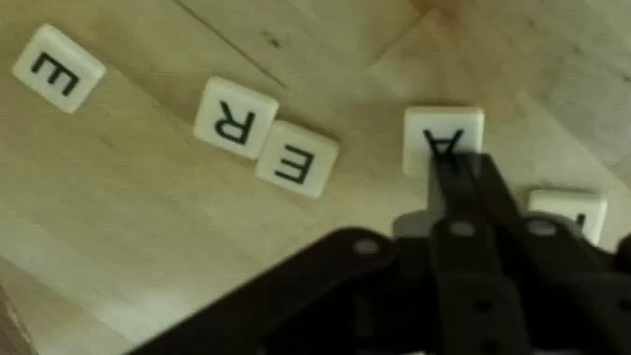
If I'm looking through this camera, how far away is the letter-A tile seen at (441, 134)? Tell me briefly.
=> Roughly 6.6 inches.
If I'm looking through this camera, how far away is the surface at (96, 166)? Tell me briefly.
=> Roughly 7.9 inches.
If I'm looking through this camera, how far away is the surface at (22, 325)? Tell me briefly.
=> Roughly 10.0 inches.
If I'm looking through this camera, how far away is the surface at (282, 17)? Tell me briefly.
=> Roughly 6.2 inches.
